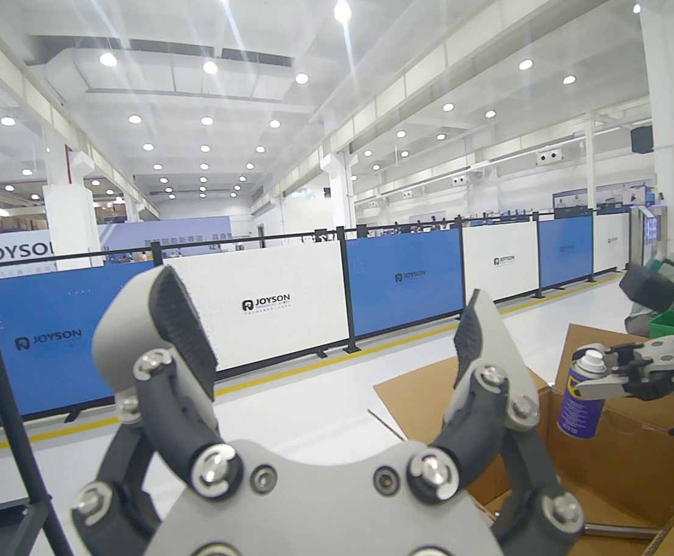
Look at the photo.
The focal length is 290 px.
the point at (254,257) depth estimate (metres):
2.33
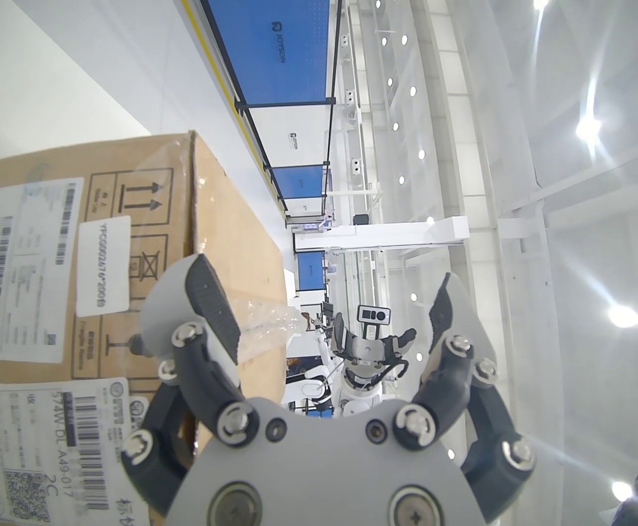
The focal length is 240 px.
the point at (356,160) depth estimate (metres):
6.90
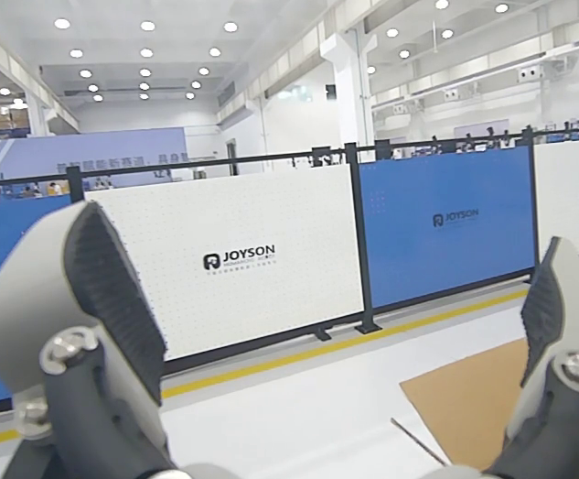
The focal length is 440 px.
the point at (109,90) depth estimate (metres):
7.61
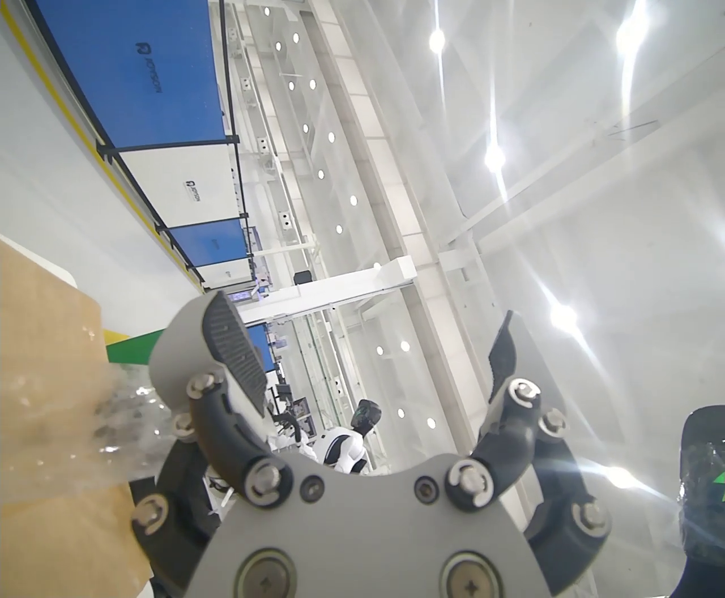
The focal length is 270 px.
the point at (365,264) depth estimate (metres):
6.96
